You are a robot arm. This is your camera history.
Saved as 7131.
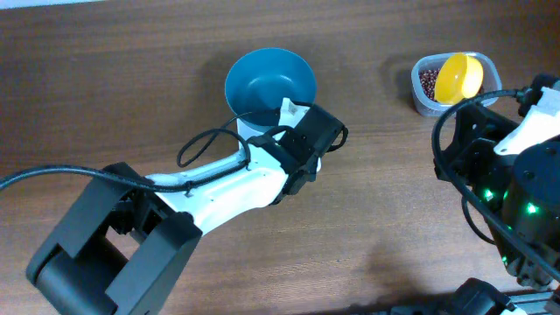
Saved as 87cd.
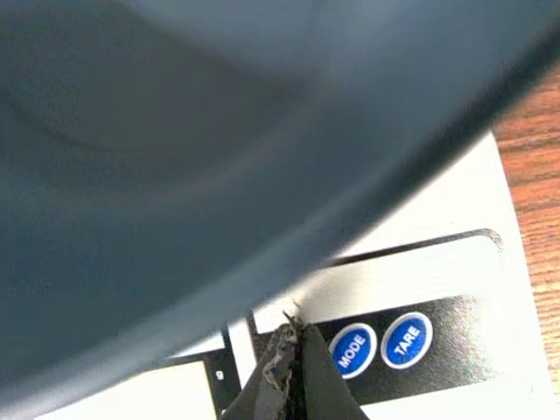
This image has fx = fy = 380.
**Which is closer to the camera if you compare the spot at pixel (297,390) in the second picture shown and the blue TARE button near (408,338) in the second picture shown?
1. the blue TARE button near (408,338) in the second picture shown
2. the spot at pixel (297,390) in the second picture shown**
2

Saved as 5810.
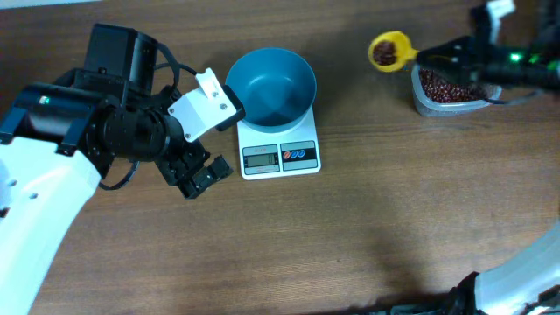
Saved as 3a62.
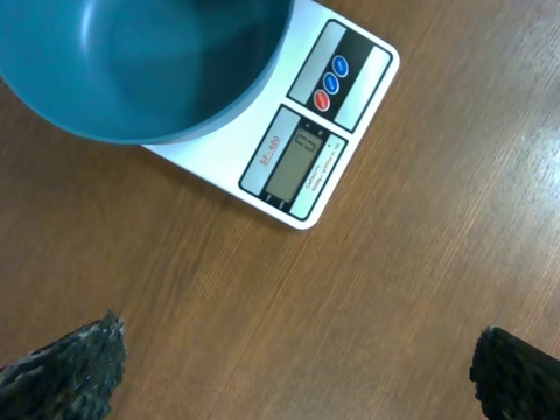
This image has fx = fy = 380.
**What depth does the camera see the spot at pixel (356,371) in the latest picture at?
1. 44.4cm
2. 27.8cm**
2

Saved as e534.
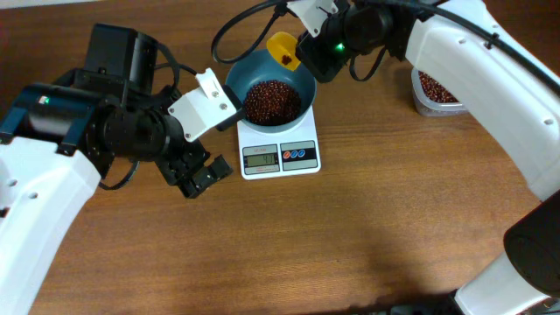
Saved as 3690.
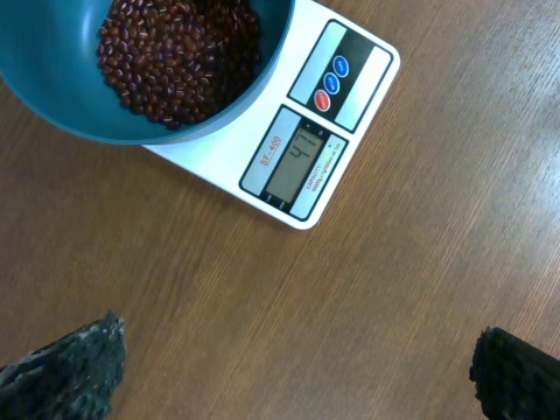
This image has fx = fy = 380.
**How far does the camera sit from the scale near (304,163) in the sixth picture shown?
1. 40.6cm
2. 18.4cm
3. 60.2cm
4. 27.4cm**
4

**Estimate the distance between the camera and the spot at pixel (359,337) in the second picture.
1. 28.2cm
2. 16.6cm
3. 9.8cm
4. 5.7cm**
3

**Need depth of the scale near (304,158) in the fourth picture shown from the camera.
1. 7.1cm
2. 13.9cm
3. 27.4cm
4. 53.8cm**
3

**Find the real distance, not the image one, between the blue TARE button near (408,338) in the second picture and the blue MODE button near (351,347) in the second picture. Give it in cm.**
1.5cm.

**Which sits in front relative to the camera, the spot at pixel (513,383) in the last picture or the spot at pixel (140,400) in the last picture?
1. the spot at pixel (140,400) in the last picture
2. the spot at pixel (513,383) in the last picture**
2

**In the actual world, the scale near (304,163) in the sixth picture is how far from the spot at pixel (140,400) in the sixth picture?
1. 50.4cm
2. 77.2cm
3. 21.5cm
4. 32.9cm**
3

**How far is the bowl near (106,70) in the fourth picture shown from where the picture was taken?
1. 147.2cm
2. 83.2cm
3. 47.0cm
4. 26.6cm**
4

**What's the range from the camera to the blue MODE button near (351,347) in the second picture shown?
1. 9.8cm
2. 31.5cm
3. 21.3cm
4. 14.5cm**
1

